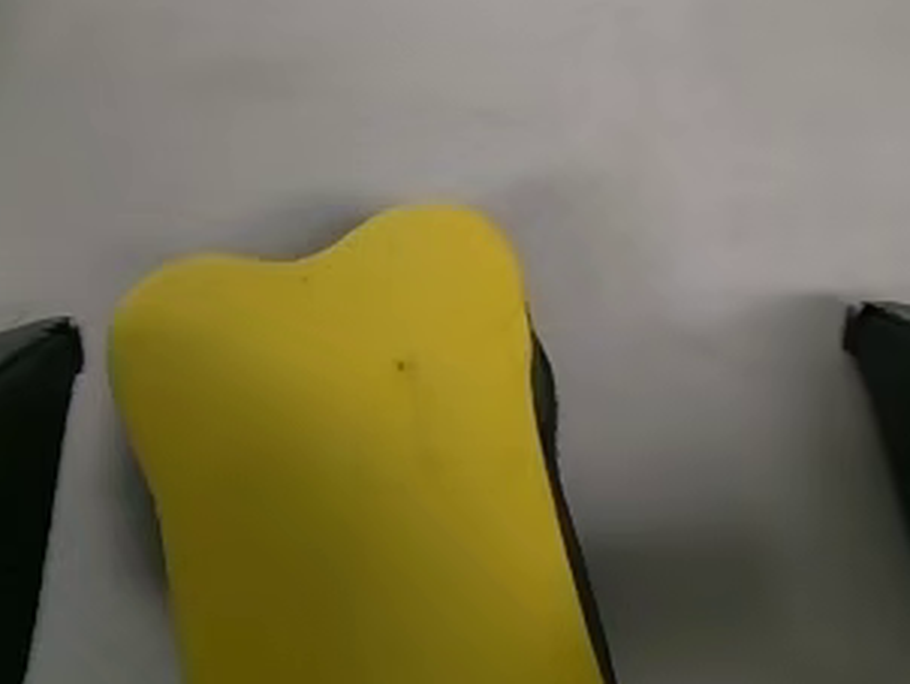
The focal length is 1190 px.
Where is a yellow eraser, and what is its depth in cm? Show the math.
Pixel: (387, 589)
Edges: (185, 677), (587, 582)
Size in pixels = √((587 - 185)² + (677 - 582)²) = 413 px
True size ≈ 3.1 cm
Depth = focal length × true size / size in pixels = 1190 × 3.1 / 413 = 8.9 cm
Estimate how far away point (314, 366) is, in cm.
9.2
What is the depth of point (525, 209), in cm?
10.9
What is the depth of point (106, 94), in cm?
11.1
